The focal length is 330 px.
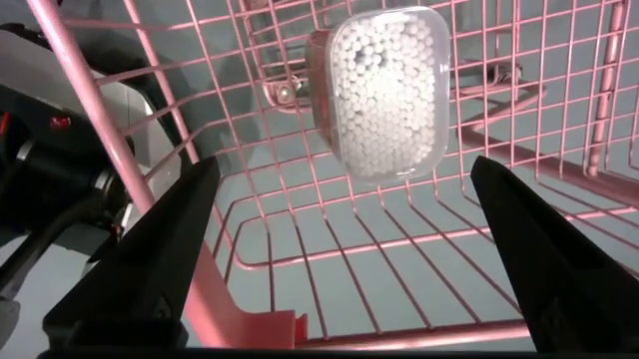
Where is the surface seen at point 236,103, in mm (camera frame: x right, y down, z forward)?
(-204, -199, 838)

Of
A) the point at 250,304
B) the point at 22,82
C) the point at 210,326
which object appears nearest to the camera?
the point at 210,326

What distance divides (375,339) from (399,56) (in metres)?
0.15

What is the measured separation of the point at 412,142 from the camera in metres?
0.18

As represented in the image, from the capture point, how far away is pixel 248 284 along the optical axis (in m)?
1.05

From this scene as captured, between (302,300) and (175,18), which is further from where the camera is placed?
(302,300)

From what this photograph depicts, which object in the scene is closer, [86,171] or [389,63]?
[389,63]

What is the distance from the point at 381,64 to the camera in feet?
0.55

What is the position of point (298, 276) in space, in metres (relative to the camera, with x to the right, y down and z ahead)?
(-0.060, 0.309, 1.069)

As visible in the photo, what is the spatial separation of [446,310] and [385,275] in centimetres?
27.5

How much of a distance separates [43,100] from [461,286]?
3.965ft

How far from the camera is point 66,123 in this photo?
615 millimetres

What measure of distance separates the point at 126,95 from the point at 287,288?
75.1cm

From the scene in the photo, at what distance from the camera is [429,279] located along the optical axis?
1074mm

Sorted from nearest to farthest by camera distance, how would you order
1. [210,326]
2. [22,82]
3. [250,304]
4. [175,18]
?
[210,326] → [22,82] → [175,18] → [250,304]

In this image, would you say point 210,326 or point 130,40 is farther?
point 130,40

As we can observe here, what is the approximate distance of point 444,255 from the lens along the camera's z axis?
3.418 feet

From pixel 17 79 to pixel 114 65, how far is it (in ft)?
0.74

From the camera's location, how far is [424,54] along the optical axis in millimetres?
164

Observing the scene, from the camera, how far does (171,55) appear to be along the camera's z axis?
2.609ft

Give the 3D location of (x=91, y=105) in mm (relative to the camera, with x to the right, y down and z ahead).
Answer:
(-93, -32, 136)

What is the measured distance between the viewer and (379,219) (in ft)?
3.20

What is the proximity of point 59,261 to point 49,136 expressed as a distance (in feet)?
1.56
